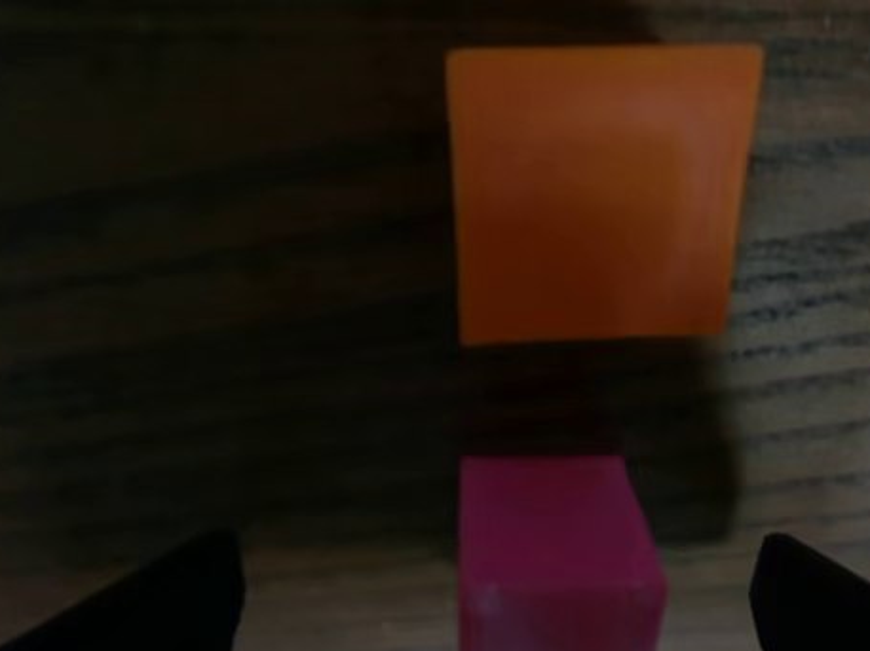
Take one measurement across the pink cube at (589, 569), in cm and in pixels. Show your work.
Physical size: about 2.4 cm
Opposite edges: (460, 569), (660, 569)
Apparent size = 660 - 460 = 200 px
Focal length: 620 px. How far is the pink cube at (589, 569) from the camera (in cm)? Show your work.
Distance = focal length * physical size / apparent size = 620 * 2.4 / 200 = 7.4 cm
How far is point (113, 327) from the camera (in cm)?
8.4
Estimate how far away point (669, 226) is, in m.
0.054
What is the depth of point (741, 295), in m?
0.086
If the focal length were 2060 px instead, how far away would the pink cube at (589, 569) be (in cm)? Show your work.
Distance = focal length * physical size / apparent size = 2060 * 2.4 / 200 = 24.7 cm
